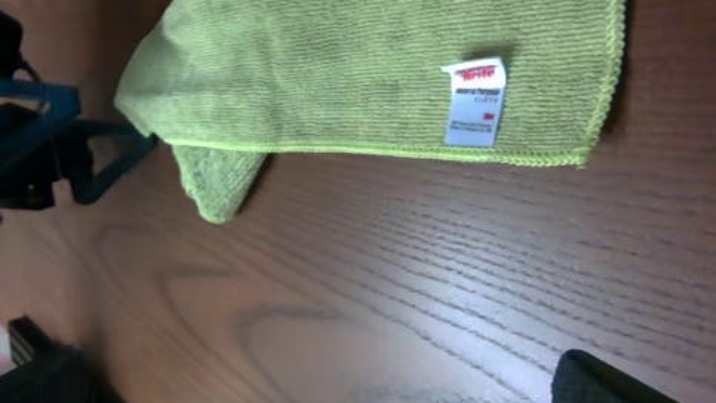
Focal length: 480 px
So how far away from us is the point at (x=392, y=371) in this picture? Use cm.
Somewhere near 23.8cm.
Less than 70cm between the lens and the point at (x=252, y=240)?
Yes.
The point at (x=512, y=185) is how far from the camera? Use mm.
That's 190mm.
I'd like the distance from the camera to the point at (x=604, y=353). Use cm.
It's about 17.8cm away.
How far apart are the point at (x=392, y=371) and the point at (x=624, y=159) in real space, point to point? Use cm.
14.1cm or so.
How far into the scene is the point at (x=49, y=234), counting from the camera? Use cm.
Looks like 49.6cm.
